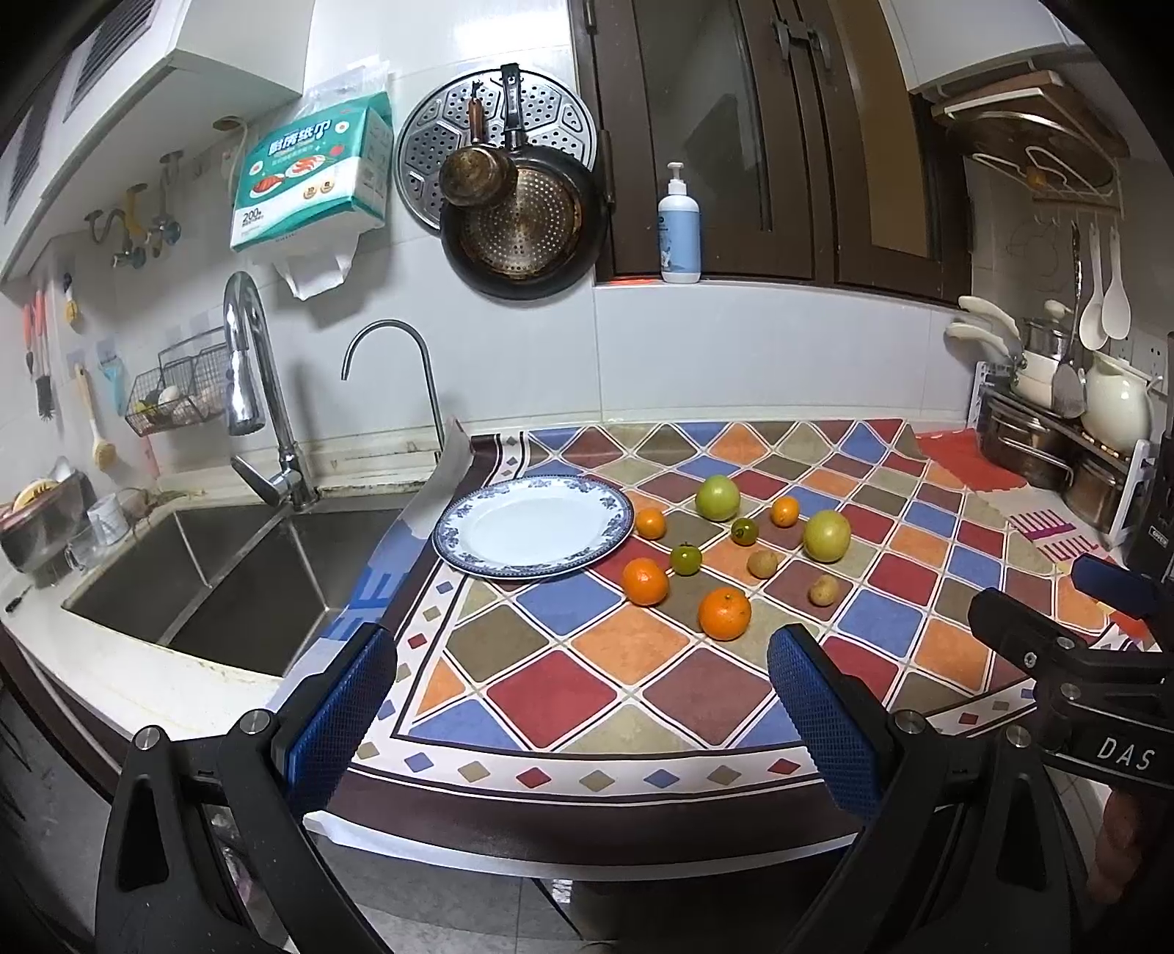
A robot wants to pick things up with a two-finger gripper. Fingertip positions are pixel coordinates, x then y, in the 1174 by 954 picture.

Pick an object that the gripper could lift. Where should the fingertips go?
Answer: [[630, 534], [671, 530]]

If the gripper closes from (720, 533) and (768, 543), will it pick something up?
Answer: Yes

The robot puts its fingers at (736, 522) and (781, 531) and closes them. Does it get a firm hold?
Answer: No

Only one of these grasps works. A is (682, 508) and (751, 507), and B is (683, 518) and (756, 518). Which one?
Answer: A

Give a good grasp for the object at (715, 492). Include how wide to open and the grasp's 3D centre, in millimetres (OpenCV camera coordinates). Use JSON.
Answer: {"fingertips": [[677, 500], [756, 514]], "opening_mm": 89, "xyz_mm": [147, 10, 478]}

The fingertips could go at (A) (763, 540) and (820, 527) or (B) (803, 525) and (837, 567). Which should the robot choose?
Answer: B

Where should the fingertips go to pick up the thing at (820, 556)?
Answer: [[792, 539], [857, 550]]

